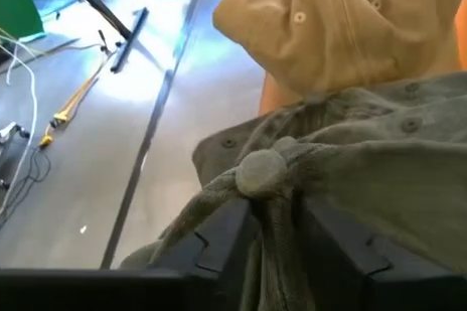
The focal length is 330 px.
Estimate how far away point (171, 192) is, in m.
1.64
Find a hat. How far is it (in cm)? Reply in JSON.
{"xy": [341, 26], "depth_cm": 22.8}
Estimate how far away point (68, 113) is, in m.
2.62
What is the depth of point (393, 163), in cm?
11.1
